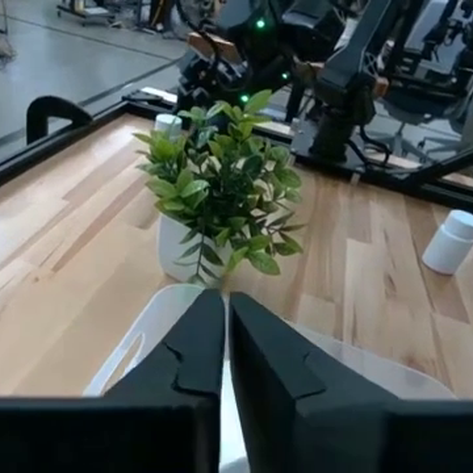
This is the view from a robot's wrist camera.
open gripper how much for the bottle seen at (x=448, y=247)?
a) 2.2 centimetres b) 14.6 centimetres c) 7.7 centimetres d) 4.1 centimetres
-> d) 4.1 centimetres
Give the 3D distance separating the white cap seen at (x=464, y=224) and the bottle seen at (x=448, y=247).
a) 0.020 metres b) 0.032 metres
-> b) 0.032 metres
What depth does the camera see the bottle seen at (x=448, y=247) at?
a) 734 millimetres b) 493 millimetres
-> b) 493 millimetres
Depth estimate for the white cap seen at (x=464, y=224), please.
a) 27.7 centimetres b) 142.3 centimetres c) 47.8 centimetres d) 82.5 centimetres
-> c) 47.8 centimetres
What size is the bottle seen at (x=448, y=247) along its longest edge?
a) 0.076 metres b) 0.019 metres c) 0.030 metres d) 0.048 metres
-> a) 0.076 metres
